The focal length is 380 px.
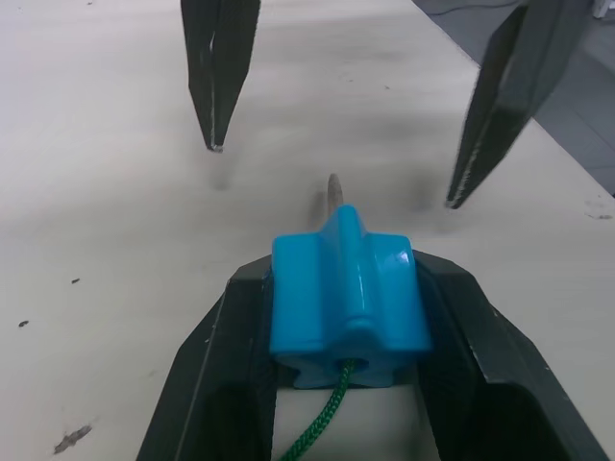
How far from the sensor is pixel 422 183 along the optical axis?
5.12 inches

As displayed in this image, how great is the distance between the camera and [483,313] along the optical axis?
0.07 metres

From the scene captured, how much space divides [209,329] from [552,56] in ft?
0.30

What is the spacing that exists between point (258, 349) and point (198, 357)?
1.0cm

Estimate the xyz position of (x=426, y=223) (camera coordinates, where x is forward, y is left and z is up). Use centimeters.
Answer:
(11.9, -3.7, 0.2)

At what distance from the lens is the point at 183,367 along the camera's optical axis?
0.204 feet

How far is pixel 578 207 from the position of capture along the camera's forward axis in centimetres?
12.6

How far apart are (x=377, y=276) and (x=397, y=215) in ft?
0.16

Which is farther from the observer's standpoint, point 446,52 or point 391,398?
point 446,52

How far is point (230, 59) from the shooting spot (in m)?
0.10

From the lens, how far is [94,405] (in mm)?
85

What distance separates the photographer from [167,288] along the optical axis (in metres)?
0.10

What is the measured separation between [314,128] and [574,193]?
9.7 centimetres

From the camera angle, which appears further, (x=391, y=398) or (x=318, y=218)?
(x=318, y=218)

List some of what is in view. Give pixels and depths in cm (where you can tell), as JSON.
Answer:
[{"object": "blue block", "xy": [348, 293], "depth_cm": 6.8}, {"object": "lace", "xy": [328, 411]}]

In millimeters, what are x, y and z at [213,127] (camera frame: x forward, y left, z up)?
(109, 27, 30)

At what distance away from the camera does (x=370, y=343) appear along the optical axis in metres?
0.07

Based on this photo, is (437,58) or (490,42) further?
(437,58)
